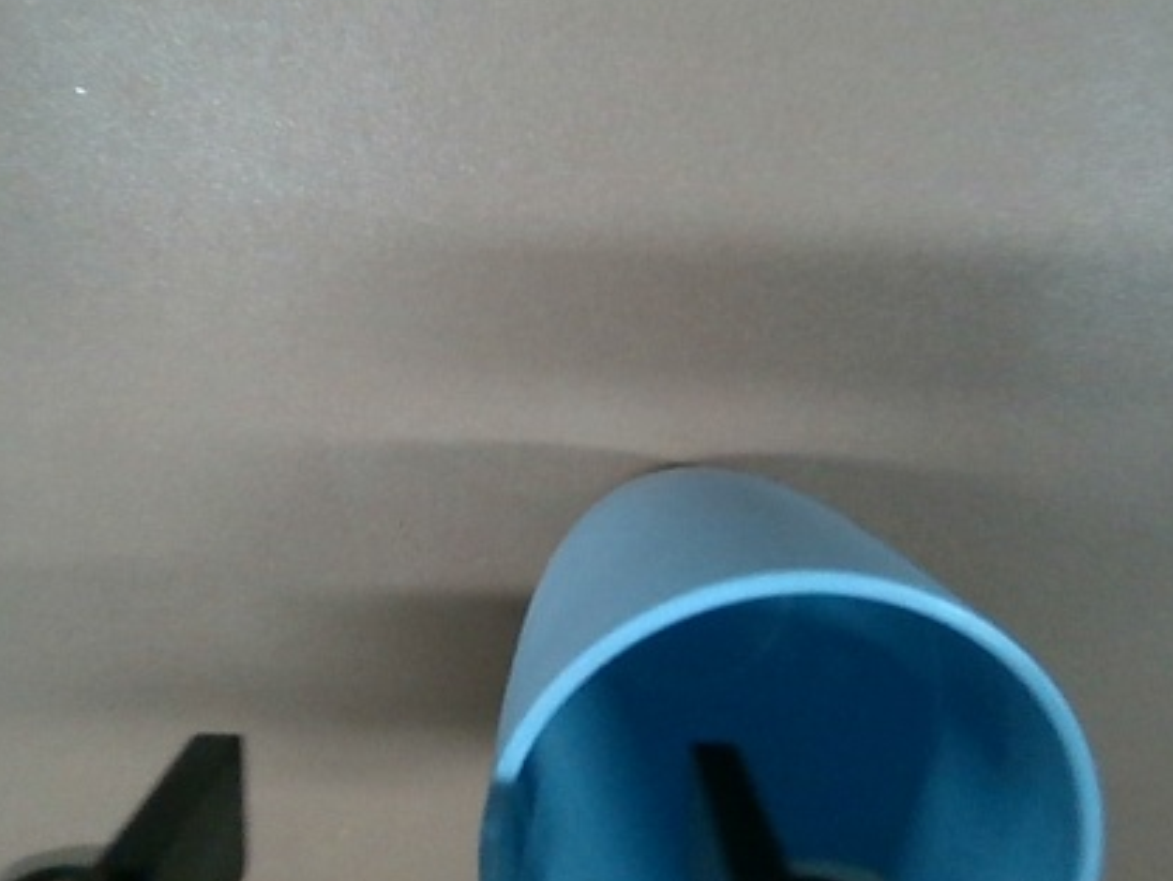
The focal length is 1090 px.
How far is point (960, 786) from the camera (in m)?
0.18
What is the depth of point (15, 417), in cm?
23.3
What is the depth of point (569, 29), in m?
0.22
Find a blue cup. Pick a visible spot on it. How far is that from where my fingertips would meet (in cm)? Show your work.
Where the fingertips would meet: at (463, 829), depth ≈ 16.4 cm
Blue cup: at (932, 786), depth ≈ 18.3 cm
Ahead = object depth - fingertip depth = 18.3 - 16.4 = 1.9 cm
Right of the fingertips ≈ 7.8 cm
Down from the fingertips ≈ 0.0 cm
Total distance = sqrt(ahead^2 + right^2 + down^2) = sqrt(1.9^2 + 7.8^2 + 0.0^2) = 8.0 cm
